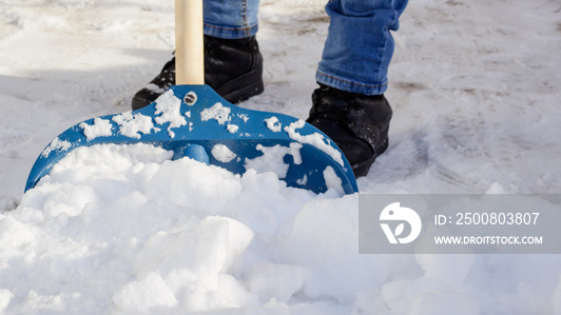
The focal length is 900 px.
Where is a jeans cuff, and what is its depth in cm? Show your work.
Location: (350, 84)
Endpoints: (315, 78), (385, 91)
Apparent span = sqrt((385 - 315)**2 + (91 - 78)**2) = 71 px
Actual span ~ 11.1 cm
Depth = focal length * actual span / apparent span = 900 * 11.1 / 71 = 140.7 cm
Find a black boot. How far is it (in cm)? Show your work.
Location: (218, 72)
Endpoints: (133, 97), (263, 60)
Apparent span = sqrt((263 - 133)**2 + (97 - 60)**2) = 135 px
Actual span ~ 24.1 cm
Depth = focal length * actual span / apparent span = 900 * 24.1 / 135 = 160.7 cm
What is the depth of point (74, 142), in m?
1.22
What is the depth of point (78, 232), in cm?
109.8
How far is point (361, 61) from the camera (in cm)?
139.7
